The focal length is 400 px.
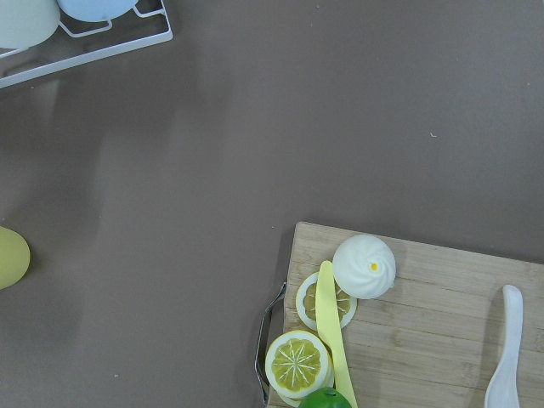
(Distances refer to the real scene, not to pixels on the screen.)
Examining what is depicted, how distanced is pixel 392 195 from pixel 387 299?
10.7cm

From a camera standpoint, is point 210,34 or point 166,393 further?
point 210,34

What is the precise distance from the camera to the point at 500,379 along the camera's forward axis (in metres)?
0.37

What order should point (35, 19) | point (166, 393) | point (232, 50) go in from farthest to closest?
point (232, 50), point (166, 393), point (35, 19)

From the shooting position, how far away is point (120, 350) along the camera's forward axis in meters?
0.38

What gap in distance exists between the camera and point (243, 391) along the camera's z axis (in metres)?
0.38

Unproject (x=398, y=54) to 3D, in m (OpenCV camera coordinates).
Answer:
(0.139, -0.168, 0.438)

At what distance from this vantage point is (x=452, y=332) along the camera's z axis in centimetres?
38.5

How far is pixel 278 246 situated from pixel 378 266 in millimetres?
103

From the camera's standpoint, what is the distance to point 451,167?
1.392 feet

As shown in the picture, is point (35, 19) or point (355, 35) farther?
point (355, 35)

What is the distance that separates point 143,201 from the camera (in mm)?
399

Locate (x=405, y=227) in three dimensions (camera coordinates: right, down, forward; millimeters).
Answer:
(139, 22, 413)

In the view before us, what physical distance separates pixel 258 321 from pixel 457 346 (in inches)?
7.67

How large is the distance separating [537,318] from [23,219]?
52.0 centimetres

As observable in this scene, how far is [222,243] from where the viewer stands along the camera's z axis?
39.8 cm

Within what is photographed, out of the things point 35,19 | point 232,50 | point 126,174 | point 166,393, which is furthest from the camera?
point 232,50

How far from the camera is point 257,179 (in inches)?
16.14

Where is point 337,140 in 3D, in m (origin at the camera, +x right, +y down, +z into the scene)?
(0.070, -0.070, 0.421)

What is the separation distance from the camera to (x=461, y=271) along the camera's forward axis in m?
0.40

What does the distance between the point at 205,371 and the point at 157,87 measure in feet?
0.96

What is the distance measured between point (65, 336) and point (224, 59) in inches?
12.67
